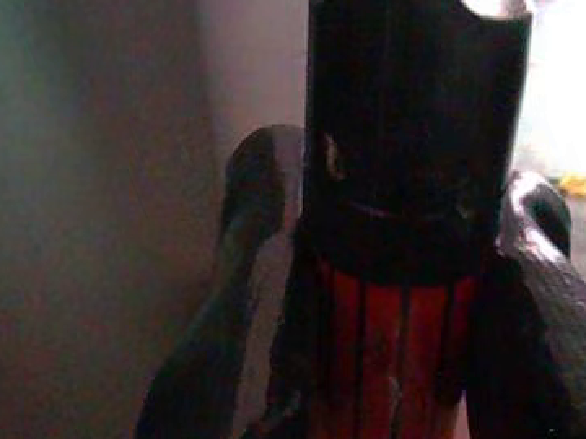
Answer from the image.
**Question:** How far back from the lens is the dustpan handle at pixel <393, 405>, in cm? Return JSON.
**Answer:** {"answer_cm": 8.4}

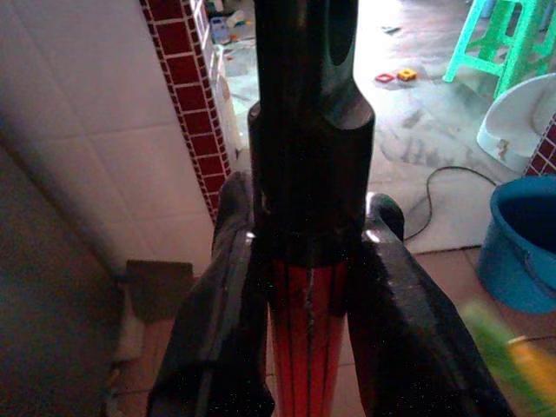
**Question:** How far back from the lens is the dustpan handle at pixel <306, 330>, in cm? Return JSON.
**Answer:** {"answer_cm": 8.9}

